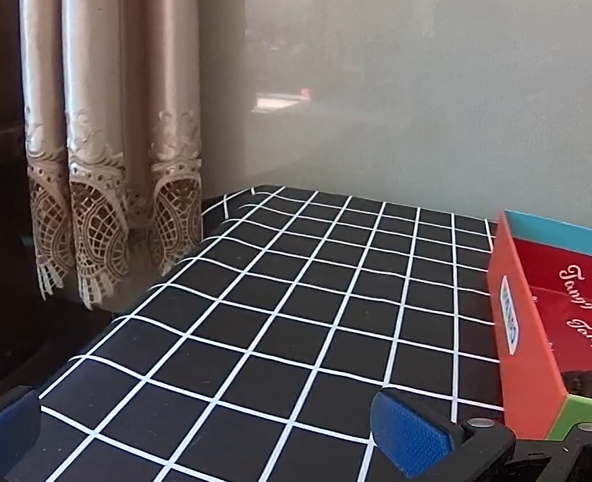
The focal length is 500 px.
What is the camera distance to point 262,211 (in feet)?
1.596

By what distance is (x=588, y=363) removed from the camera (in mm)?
280

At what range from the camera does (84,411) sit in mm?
210

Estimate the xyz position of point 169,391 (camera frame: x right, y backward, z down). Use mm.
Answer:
(-60, -233, 74)

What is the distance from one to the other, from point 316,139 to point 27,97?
1.118 ft

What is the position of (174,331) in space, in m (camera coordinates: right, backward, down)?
(-0.070, -0.282, 0.052)

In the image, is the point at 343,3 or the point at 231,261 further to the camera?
the point at 343,3

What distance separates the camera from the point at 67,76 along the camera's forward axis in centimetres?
47.1

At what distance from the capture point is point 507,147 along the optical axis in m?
0.547

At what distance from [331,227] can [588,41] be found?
38.1 cm

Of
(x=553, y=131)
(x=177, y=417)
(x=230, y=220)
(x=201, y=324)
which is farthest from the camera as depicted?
(x=553, y=131)

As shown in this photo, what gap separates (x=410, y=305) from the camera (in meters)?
0.339

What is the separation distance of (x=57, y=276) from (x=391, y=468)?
1.562ft

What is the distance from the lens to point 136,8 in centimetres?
51.1

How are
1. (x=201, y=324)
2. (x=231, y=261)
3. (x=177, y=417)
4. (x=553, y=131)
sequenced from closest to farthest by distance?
(x=177, y=417) → (x=201, y=324) → (x=231, y=261) → (x=553, y=131)

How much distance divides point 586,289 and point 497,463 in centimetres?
34.7

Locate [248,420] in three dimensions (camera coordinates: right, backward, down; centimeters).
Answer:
(-2.0, -22.1, 8.2)

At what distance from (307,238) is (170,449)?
26.2cm

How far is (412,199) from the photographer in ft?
1.966

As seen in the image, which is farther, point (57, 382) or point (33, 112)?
point (33, 112)

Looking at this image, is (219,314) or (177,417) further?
(219,314)

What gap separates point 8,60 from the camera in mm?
540

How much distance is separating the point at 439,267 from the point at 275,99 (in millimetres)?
312
